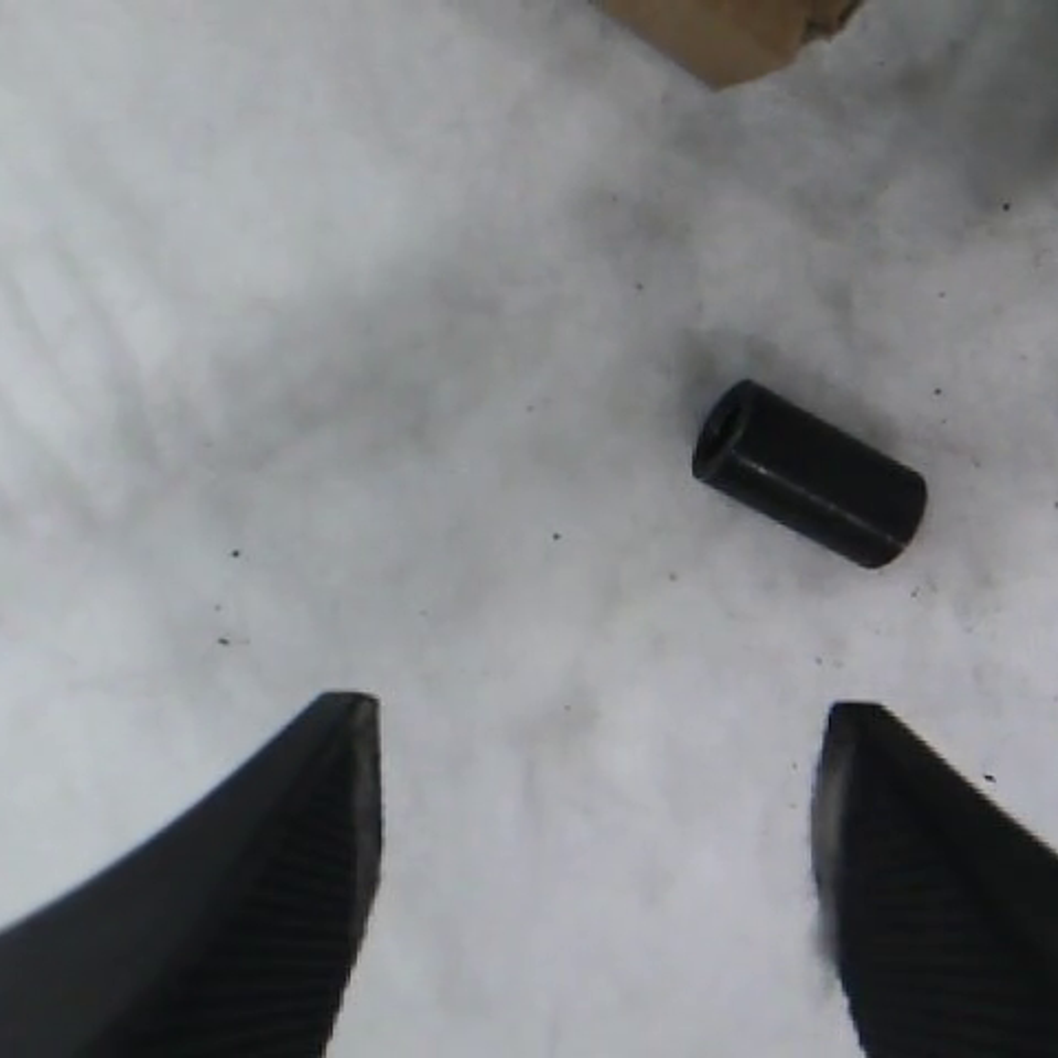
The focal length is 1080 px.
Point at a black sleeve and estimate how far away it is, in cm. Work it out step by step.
Pixel: (805, 472)
Edges: (705, 419), (913, 534)
Size in pixels = sqrt((913 - 705)^2 + (534 - 419)^2) = 238 px
Physical size: about 3.6 cm
Distance from the camera = focal length * physical size / size in pixels = 1080 * 3.6 / 238 = 16.3 cm
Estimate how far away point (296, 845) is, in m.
0.089
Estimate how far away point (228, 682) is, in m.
0.173
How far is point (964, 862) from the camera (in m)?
0.084
